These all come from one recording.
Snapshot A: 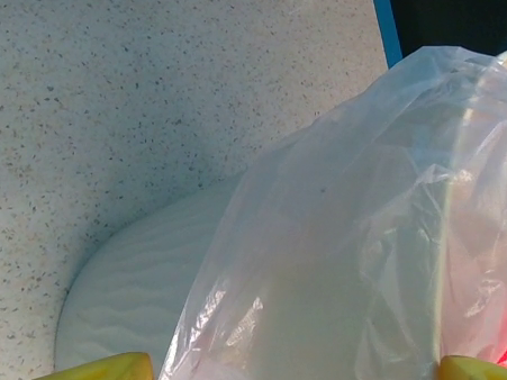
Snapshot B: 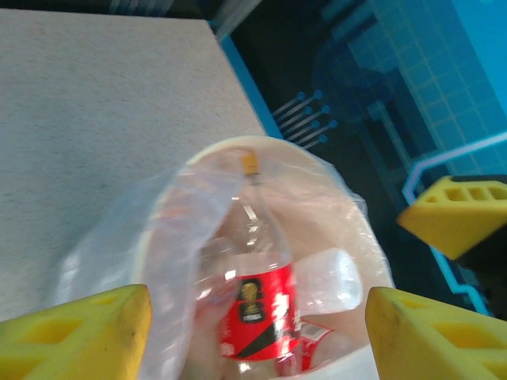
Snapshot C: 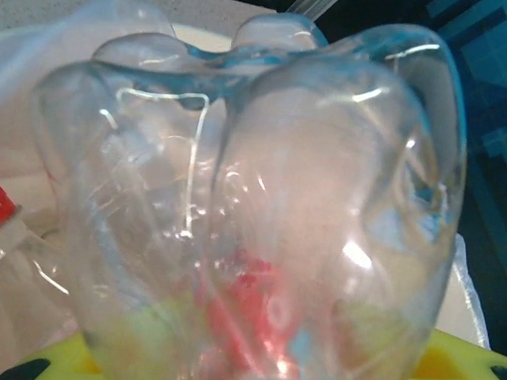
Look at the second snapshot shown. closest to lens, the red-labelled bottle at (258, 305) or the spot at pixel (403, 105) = The red-labelled bottle at (258, 305)
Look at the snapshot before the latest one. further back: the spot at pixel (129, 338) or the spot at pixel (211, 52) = The spot at pixel (211, 52)
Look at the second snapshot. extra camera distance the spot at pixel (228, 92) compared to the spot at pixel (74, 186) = 0.267 metres
